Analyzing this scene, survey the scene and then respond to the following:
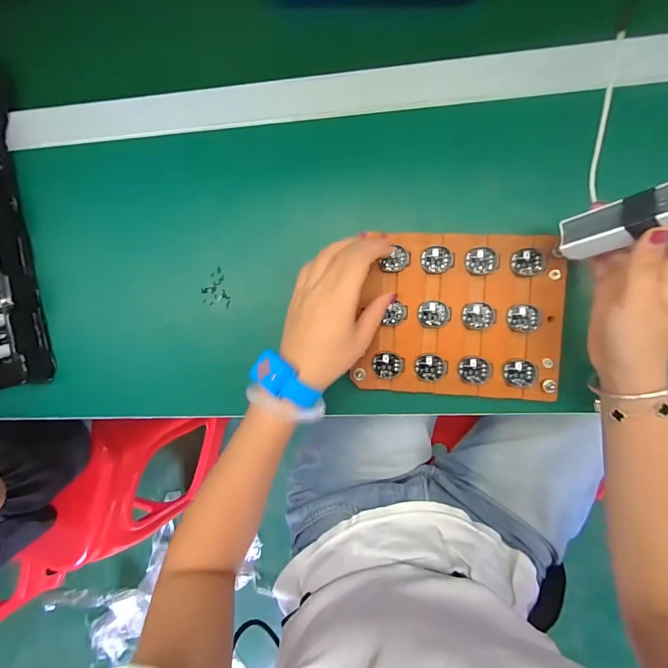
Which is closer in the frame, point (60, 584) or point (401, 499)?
point (401, 499)

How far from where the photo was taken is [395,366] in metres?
0.366

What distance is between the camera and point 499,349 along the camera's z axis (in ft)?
1.165

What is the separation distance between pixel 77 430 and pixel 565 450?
0.712 meters

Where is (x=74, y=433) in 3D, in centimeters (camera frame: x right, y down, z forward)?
(-41.9, 16.1, 62.3)

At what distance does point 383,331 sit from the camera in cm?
37.0

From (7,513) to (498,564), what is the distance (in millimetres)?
638

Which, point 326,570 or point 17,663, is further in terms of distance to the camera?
point 17,663

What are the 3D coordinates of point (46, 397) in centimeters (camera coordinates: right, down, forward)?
(-35.4, 7.8, 47.5)

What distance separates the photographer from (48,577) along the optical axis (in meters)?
1.115

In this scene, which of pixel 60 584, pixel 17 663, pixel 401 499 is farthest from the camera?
pixel 17 663

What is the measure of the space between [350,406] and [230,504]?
0.454ft

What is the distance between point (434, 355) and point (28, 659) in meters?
1.911

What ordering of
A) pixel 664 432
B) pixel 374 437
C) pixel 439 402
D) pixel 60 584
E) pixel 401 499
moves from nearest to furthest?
pixel 664 432 < pixel 439 402 < pixel 401 499 < pixel 374 437 < pixel 60 584

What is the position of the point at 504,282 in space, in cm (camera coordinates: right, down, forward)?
(15.5, -4.7, 35.2)

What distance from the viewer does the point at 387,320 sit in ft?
1.200

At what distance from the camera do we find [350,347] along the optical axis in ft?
1.029

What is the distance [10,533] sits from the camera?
1.913 feet

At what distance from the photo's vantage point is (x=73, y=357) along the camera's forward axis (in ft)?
1.660

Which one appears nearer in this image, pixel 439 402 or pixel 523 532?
pixel 439 402

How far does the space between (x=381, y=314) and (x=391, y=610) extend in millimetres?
218

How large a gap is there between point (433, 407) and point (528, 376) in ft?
0.295

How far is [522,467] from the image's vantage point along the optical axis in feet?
1.478
